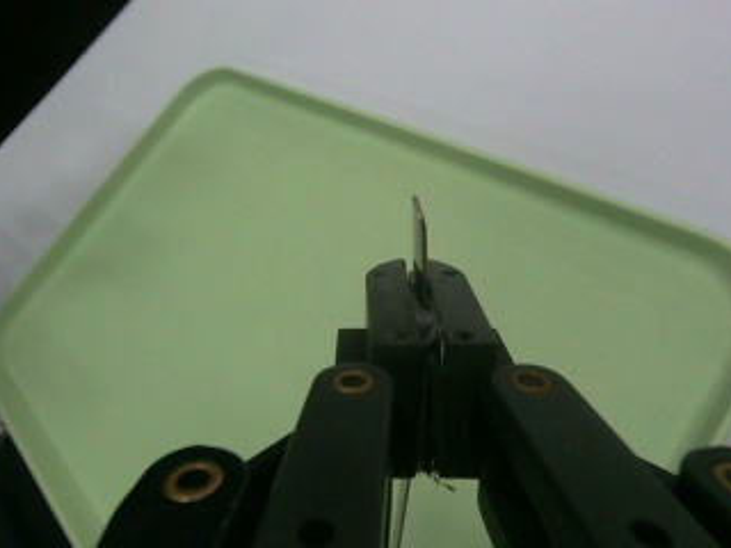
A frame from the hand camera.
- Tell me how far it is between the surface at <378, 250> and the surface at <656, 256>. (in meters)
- 0.126 meters.
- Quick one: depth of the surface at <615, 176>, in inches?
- 8.9 inches.
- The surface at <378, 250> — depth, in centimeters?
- 25.8 centimeters.
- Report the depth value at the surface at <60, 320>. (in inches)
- 13.1 inches.
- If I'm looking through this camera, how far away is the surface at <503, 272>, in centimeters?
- 22.6 centimeters.
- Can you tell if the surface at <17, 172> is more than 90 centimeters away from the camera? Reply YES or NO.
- NO.
